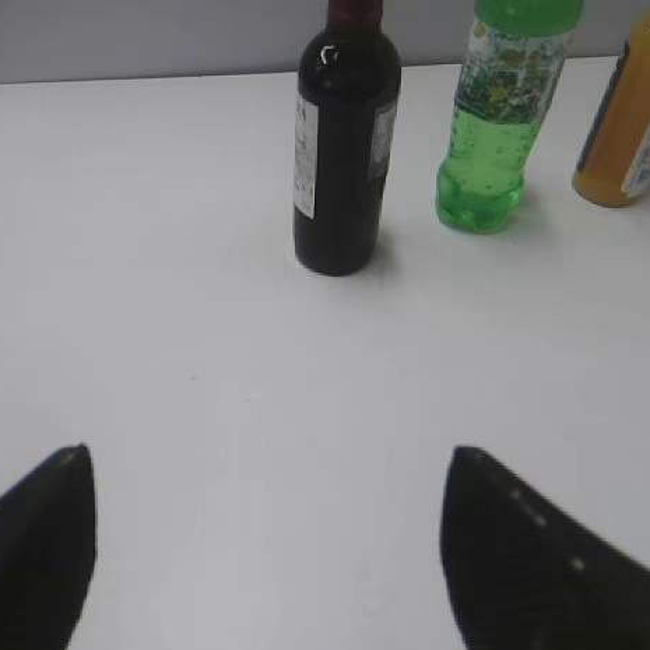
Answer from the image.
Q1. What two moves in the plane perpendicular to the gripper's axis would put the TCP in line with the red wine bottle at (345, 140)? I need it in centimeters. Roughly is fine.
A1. right 5 cm; up 3 cm

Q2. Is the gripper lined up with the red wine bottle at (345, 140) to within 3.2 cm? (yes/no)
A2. no

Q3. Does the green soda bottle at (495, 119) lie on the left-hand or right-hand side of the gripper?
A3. right

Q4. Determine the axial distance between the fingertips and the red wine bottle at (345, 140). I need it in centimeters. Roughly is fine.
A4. 30 cm

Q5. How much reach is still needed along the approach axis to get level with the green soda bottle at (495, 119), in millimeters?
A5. 352 mm

